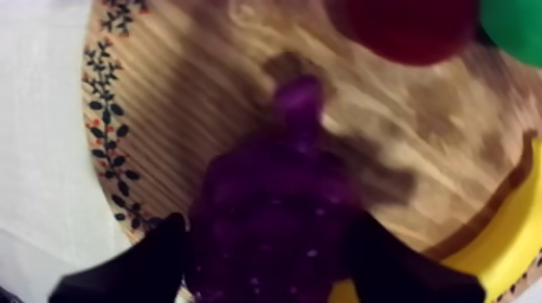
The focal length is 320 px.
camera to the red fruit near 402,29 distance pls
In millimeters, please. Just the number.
107

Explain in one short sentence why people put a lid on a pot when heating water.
A lid keeps the heat in, so the water boils sooner.

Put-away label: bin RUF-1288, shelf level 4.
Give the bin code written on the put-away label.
Bin RUF-1288

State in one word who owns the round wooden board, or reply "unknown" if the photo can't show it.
Unknown

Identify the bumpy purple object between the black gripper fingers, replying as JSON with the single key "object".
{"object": "bunch of grapes"}

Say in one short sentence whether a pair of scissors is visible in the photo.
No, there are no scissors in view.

